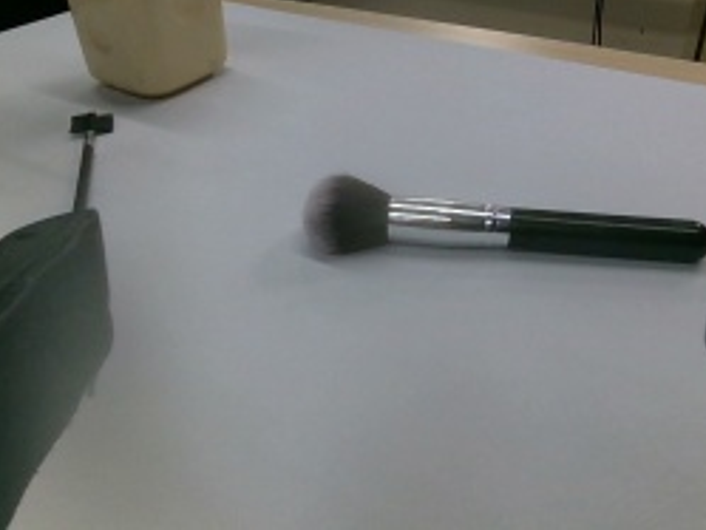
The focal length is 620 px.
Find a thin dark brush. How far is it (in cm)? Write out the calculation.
Location: (350, 202)
Opposite edges: (307, 215), (387, 215)
Apparent size = 387 − 307 = 80 px
True size ≈ 3.3 cm
Distance = focal length × true size ÷ apparent size = 620 × 3.3 ÷ 80 = 25.6 cm
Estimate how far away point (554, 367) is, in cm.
20.5
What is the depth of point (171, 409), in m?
0.20
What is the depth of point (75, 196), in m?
0.31
